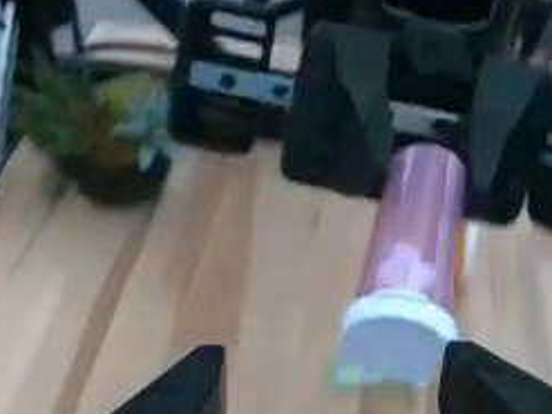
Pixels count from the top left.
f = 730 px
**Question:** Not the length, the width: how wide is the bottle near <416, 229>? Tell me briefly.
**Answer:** In reality, the bottle near <416, 229> is 2.3 centimetres wide.

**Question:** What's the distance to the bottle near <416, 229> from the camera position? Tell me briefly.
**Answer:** Looking through the camera, the bottle near <416, 229> is about 17.6 centimetres away.

